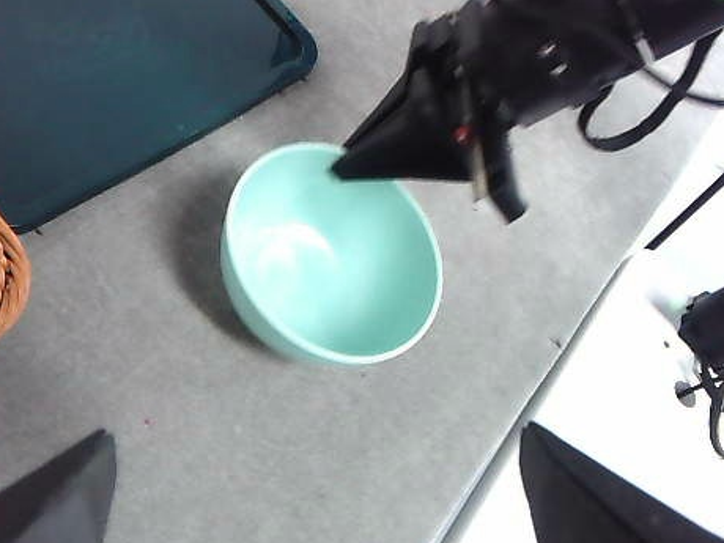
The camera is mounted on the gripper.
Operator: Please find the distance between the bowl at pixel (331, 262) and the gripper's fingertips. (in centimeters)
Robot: 29.8 centimeters
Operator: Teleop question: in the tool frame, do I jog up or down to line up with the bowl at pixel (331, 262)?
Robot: down
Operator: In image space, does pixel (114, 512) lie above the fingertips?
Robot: no
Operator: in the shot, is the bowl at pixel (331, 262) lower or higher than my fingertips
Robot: higher
